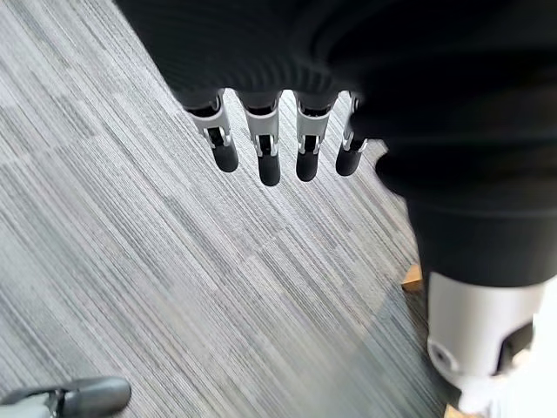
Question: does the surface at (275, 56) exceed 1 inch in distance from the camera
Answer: yep

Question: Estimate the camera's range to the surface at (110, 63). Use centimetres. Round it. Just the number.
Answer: 63

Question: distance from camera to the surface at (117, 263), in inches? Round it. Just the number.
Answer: 21

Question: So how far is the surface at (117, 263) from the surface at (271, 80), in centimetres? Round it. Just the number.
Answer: 57

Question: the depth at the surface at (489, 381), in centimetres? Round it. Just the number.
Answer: 7

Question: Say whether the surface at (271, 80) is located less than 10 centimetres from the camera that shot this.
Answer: yep

